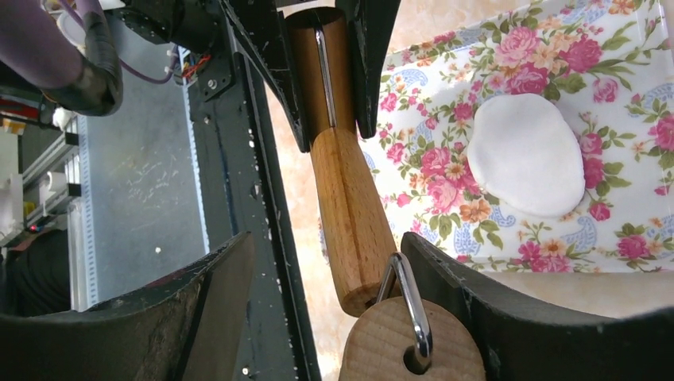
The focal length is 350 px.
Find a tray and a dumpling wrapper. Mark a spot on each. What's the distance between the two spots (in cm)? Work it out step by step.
Tray: pixel (579, 51), depth ≈ 26.7 cm
Dumpling wrapper: pixel (525, 159), depth ≈ 26.8 cm
Offset in the image plane ≈ 9.5 cm
Depth offset = 26.8 - 26.7 = 0.1 cm
Total distance = √(offset in the image plane² + depth offset²) = √(9.5² + 0.1²) = 9.5 cm
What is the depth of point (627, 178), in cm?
24.5
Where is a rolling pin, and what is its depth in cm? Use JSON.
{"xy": [358, 237], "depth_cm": 12.4}
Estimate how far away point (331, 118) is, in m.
0.167
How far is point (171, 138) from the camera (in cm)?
56.2
